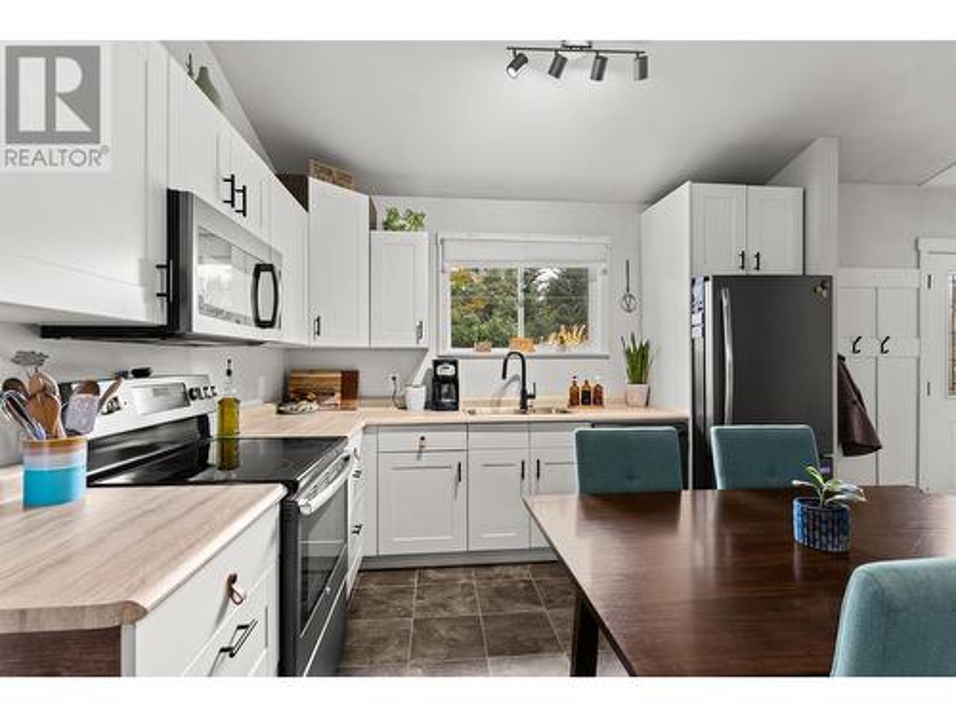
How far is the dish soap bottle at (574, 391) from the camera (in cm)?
375.4
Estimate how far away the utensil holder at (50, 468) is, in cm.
115.3
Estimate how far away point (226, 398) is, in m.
2.275
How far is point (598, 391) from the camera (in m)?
3.762
